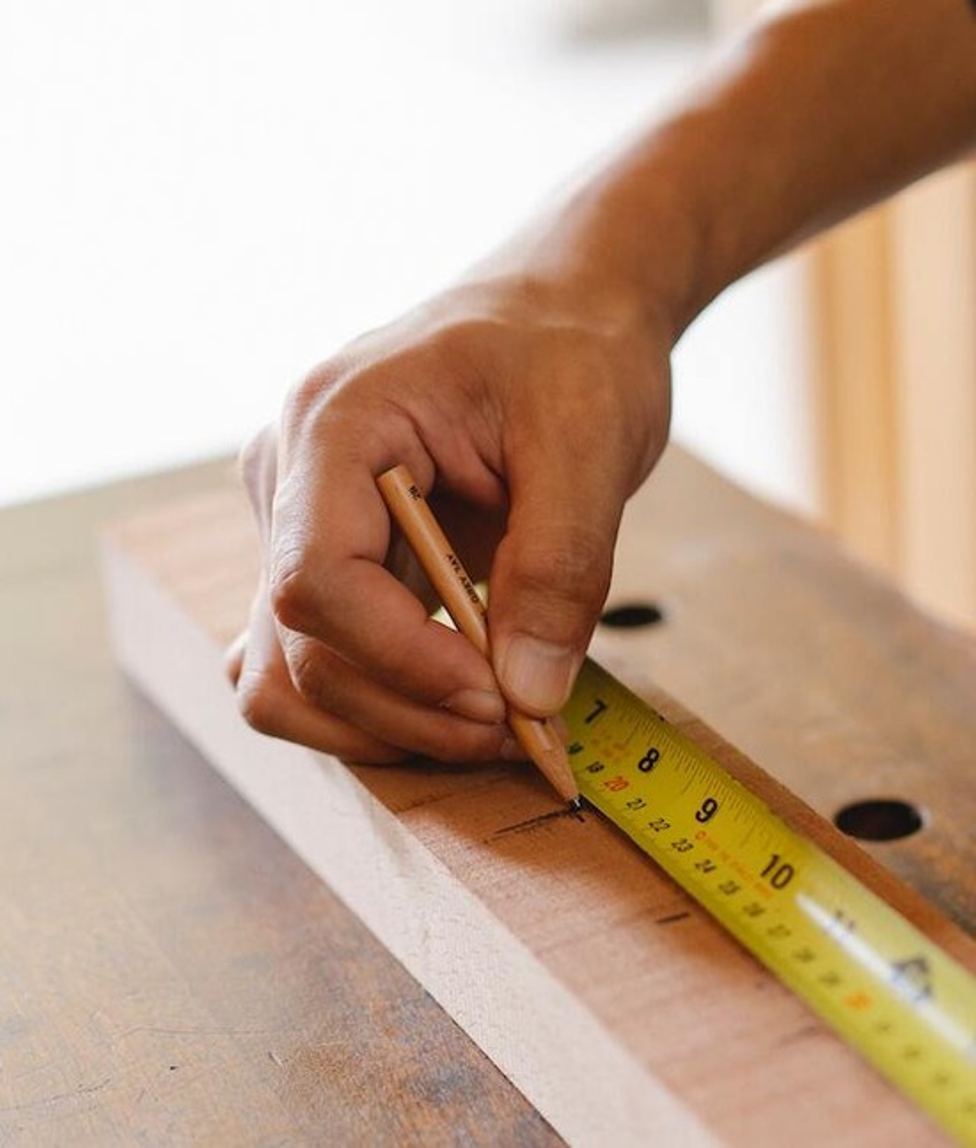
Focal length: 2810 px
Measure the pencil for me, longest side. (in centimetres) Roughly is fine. Around 8 cm
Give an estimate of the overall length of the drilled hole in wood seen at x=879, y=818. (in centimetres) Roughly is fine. Around 2 cm
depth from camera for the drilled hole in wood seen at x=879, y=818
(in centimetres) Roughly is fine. Around 69 cm
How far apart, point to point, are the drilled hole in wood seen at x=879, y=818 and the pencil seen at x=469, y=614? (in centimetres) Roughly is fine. Around 13 cm
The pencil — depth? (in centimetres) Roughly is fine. Around 63 cm
